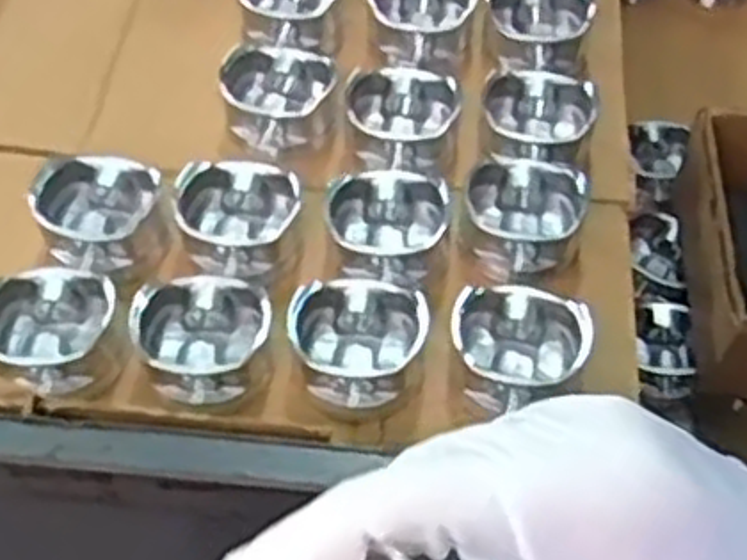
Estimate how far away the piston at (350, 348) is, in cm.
63.1
